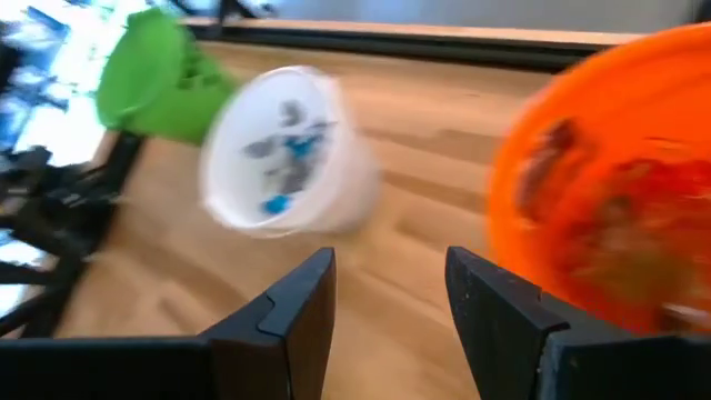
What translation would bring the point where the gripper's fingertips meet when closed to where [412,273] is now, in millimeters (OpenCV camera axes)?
(37, 50, 225)

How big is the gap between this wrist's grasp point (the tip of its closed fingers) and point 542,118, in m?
0.130

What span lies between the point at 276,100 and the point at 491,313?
325 millimetres

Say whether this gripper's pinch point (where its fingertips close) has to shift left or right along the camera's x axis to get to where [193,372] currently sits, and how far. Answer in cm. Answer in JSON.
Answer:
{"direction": "left", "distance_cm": 2.7}

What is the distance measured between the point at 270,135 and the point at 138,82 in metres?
0.265

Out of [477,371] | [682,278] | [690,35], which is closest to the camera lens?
[477,371]

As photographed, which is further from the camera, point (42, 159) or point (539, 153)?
point (42, 159)

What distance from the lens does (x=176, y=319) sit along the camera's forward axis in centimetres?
47.1

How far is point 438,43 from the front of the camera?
0.376m

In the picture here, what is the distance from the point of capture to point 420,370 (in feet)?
1.010

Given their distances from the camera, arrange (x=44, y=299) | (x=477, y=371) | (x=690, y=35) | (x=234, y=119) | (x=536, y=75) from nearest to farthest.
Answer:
(x=477, y=371) → (x=690, y=35) → (x=536, y=75) → (x=234, y=119) → (x=44, y=299)

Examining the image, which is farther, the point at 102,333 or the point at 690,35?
the point at 102,333

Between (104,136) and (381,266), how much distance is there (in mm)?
660

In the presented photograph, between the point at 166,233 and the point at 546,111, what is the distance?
0.525 meters

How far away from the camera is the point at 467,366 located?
29.2 cm

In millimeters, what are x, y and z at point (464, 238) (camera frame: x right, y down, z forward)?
(92, 34, 320)

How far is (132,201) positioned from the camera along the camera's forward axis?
23.56 inches

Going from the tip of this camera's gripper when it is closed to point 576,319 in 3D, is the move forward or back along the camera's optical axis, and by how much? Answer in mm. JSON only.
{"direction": "back", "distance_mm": 46}

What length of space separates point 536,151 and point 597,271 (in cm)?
10.0

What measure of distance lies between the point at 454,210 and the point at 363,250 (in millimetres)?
99

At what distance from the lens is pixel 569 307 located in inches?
2.68

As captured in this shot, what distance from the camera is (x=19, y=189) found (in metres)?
0.320

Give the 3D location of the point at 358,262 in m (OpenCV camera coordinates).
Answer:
(-0.003, 0.063, 0.365)

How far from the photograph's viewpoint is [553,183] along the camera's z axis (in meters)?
0.237

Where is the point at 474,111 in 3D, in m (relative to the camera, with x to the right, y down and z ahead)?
(0.110, -0.086, 0.347)

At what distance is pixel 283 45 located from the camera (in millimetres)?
512

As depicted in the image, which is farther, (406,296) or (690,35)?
(406,296)
